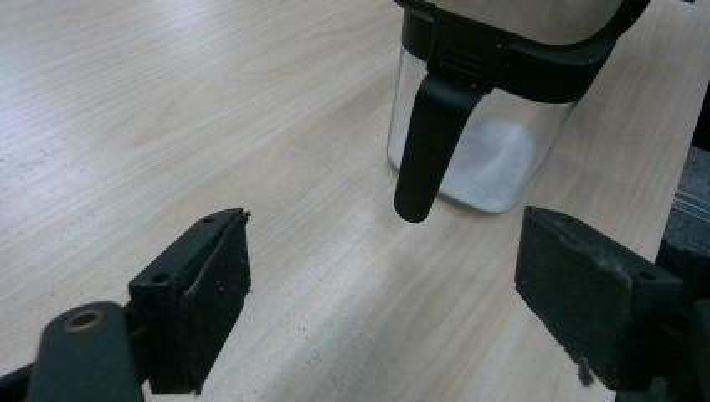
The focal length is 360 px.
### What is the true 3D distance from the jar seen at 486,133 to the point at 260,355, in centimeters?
12.1 cm.

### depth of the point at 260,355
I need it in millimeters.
131 mm.

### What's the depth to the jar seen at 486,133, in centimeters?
14.4 cm.

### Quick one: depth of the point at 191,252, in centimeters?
7.3 cm.

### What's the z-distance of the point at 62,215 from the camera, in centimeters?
16.6 cm.

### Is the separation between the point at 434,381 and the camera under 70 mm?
No.

